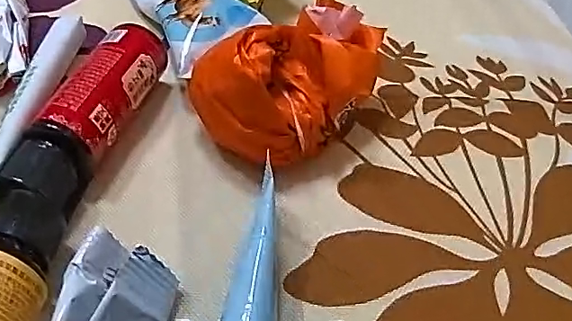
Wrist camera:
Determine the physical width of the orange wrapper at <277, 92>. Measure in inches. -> ~2 in.
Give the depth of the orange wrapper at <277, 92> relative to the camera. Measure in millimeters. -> ~152 mm.
